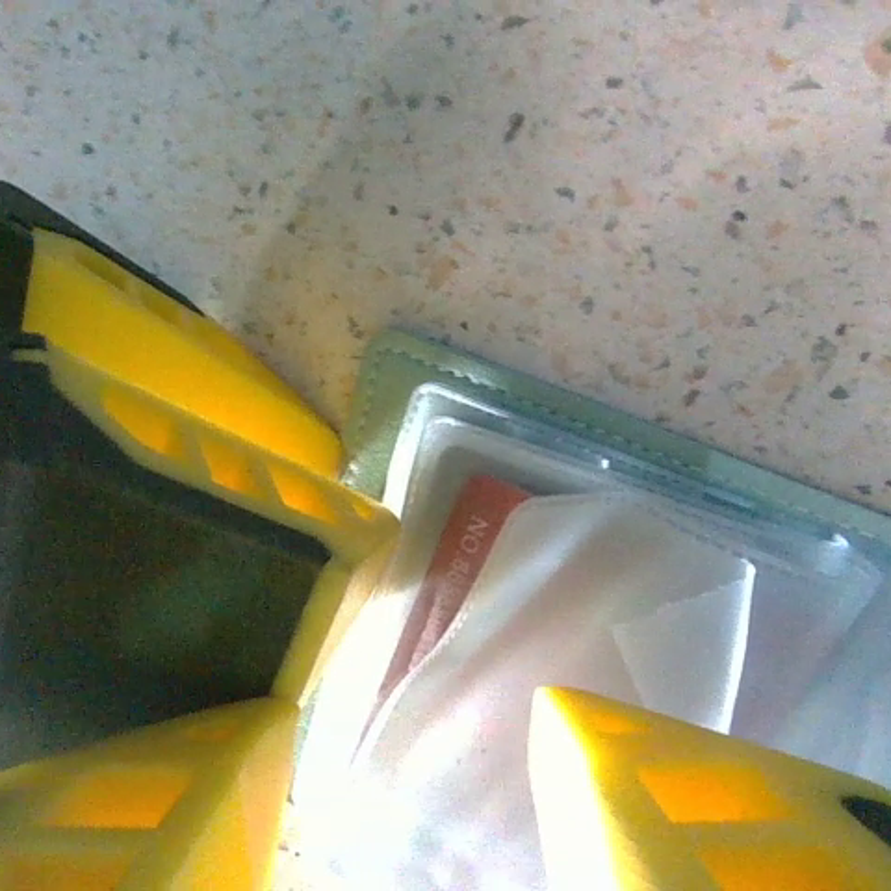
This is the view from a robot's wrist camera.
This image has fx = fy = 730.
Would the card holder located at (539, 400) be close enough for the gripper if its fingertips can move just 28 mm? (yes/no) no
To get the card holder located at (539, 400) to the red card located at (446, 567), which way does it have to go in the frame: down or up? down
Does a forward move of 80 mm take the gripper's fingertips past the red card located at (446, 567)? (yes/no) yes
